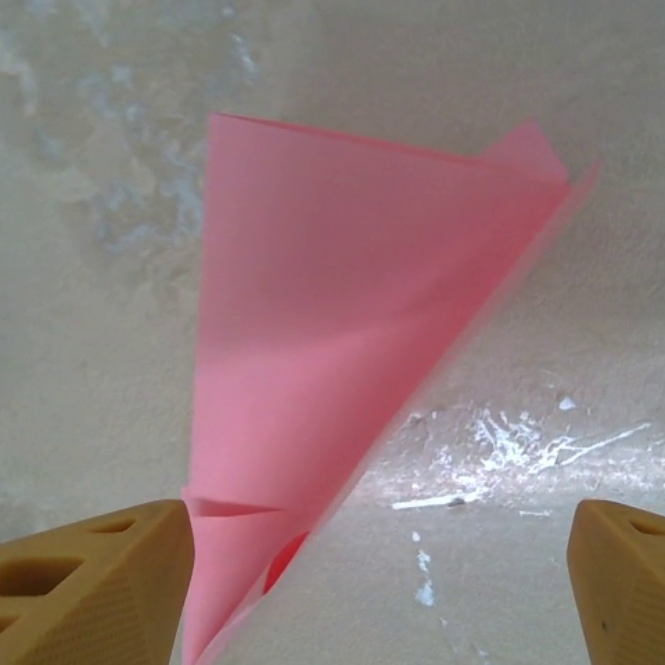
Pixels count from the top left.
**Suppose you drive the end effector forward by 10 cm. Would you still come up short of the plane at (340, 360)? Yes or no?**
no

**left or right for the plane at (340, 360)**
left

